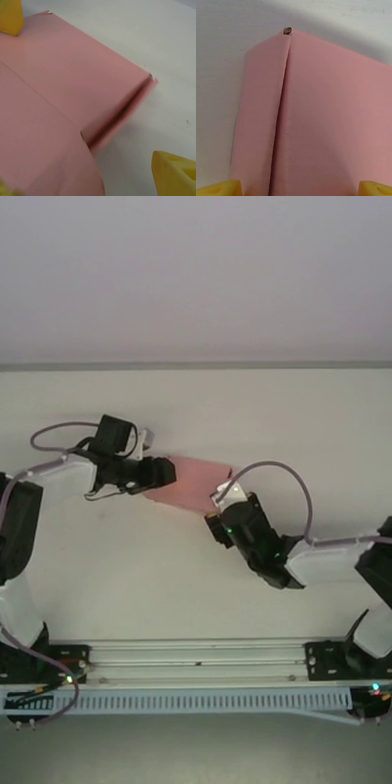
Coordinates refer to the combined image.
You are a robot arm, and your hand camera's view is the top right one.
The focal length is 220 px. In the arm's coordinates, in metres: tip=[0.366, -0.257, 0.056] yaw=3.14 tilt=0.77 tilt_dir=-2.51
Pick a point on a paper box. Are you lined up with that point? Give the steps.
Paper box: at (352, 121)
Going straight down, the gripper lands at: (299, 190)
Error right in the picture ≈ 0.025 m
Error up in the picture ≈ 0.029 m
Picture right, in the arm's axes = (cos(yaw), sin(yaw)) = (cos(3.14), sin(3.14)) = (-1.000, 0.002)
Picture up, in the arm's axes = (-sin(yaw), cos(yaw)) = (-0.002, -1.000)
Move = error right * picture right + error up * picture up = 0.025 * (-1.000, 0.002) + 0.029 * (-0.002, -1.000) = (-0.025, -0.029) m
New position = tip + move = (0.366, -0.257) + (-0.025, -0.029) = (0.341, -0.286) m
Length of the move = sqrt((-0.025)^2 + (-0.029)^2) = 0.038 m
Lined up (within 0.02 m)? 0.038 >= 0.02, so no
